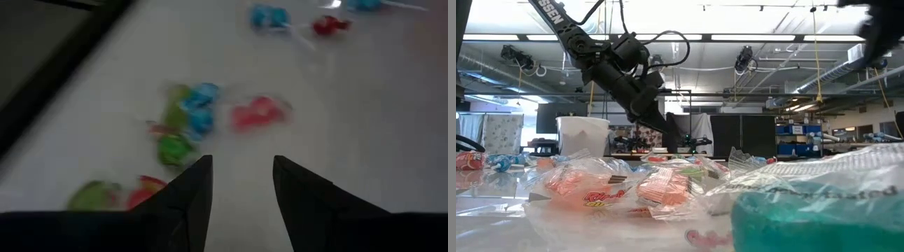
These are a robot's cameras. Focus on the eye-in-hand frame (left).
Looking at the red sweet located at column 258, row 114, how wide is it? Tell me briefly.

Roughly 0.026 m.

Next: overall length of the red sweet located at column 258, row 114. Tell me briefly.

It's 0.046 m long.

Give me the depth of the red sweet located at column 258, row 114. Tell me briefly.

About 0.203 m.

